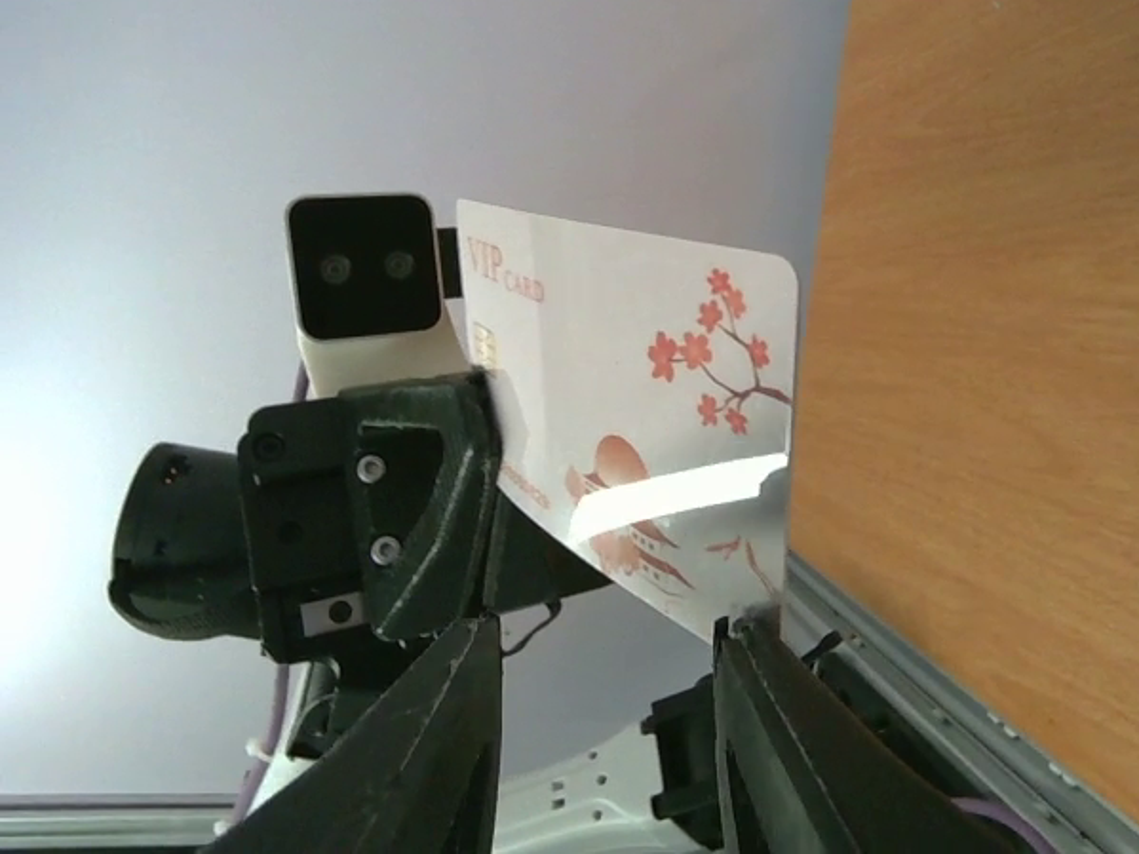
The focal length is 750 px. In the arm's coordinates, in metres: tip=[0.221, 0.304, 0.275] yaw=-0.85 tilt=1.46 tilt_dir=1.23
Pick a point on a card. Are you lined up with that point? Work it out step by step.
Card: pixel (647, 419)
Going straight down, the gripper lands: right of the picture
Offset right in the picture ~ 0.013 m, after correcting for the viewing angle (in raw pixels, the point is left of the landing spot)
Offset up in the picture ~ 0.028 m
Picture right, in the arm's axes = (cos(yaw), sin(yaw)) = (cos(-0.85), sin(-0.85)) = (0.660, -0.751)
Picture up, in the arm's axes = (-sin(yaw), cos(yaw)) = (0.751, 0.660)
Move = offset right * picture right + offset up * picture up = 0.013 * (0.660, -0.751) + 0.028 * (0.751, 0.660) = (0.030, 0.009) m
Target = tip + move = (0.221, 0.304) + (0.030, 0.009) = (0.251, 0.313) m
Distance to move = sqrt(0.030**2 + 0.009**2) = 0.031 m
Lined up (within 0.02 m)? 0.031 >= 0.02, so no
